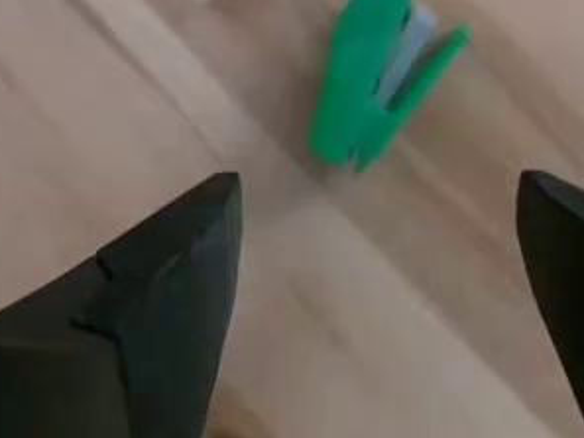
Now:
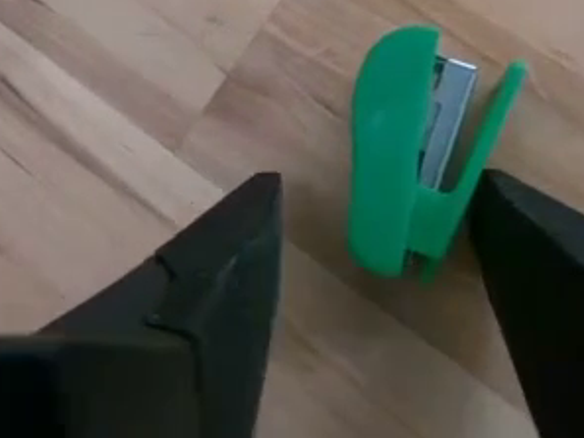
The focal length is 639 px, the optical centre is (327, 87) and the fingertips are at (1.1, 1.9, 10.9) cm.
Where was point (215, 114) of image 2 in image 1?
[214, 8]
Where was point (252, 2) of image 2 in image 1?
out of view
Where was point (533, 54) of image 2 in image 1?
[483, 19]
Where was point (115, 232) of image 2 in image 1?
[115, 91]
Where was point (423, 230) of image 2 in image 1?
[367, 136]
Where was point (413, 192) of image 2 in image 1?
[366, 108]
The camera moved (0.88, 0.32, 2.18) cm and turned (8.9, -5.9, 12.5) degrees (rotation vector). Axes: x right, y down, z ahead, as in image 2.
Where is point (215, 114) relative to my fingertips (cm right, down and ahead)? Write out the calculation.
In image 1: (214, 8)
Lens distortion: small
Corrected for the turn = (214, 8) rotated by (-8.9, 5.9, -12.5) degrees = (277, 126)
Shift in x = 277 - 215 = 62 px
Pixels from centre = 277 - 327 = -50 px
Depth = (focal length * move right - pixels from centre * move ahead) / shift = (639 * 0.88 - (-50) * 2.18) / 62 = (562.32 - (-109)) / 62 = 671.32 / 62 = 10.8 cm
Right of the camera = (x - centre x) * depth / focal length = (215 - 327) * 10.8 / 639 = -1.9 cm
Down from the camera = (y - centre y) * depth / focal length = (114 - 87) * 10.8 / 639 = 0.5 cm
Offset = (right, down, depth) - fingertips = (-1.9, 0.5, 10.8) - (1.1, 1.9, 10.9) = (-3.0, -1.4, -0.1) cm
If I closed now, would that point be between the fingertips? maybe
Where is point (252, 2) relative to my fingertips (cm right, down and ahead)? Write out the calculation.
In image 1: out of view, so can't triangulate
Depth by eye: about 11.0 cm
Right of the camera = (x - centre x) * depth / focal length = (252 - 327) * 11.0 / 639 = -1.3 cm
Down from the camera = (y - centre y) * depth / focal length = (2 - 87) * 11.0 / 639 = -1.5 cm
Offset = (right, down, depth) - fingertips = (-1.3, -1.5, 11.0) - (1.1, 1.9, 10.9) = (-2.4, -3.4, 0.1) cm
If I closed now, would that point be between the fingertips? no
